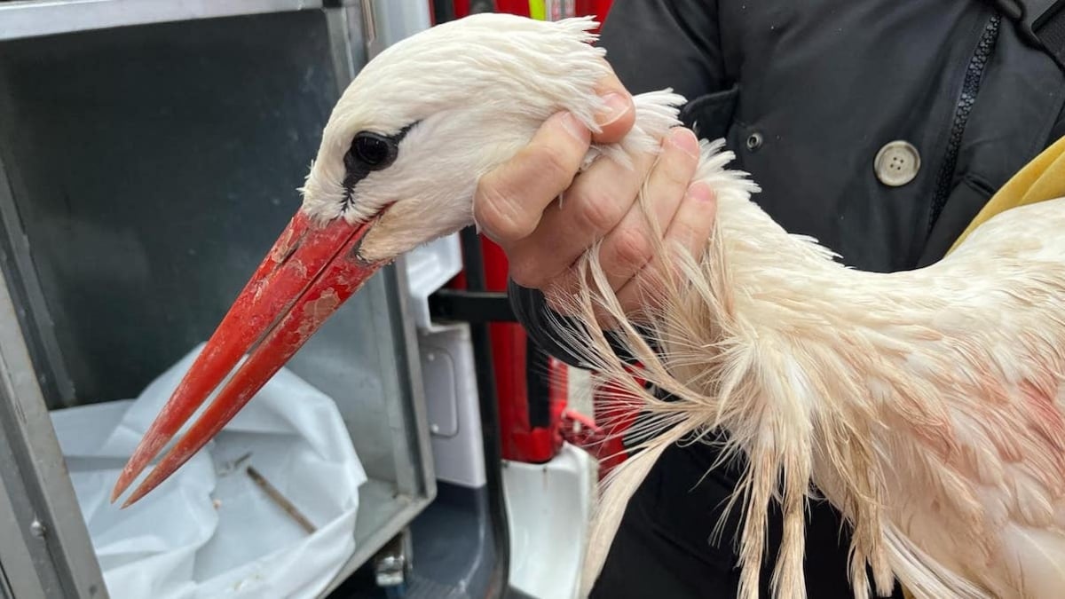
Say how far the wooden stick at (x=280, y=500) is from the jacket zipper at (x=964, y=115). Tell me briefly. Roughly 0.538 metres in a straight line.
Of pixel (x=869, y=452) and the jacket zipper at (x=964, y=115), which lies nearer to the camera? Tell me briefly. The nearer one is pixel (x=869, y=452).
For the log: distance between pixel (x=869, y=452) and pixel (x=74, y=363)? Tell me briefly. Best guess: 0.679 metres.
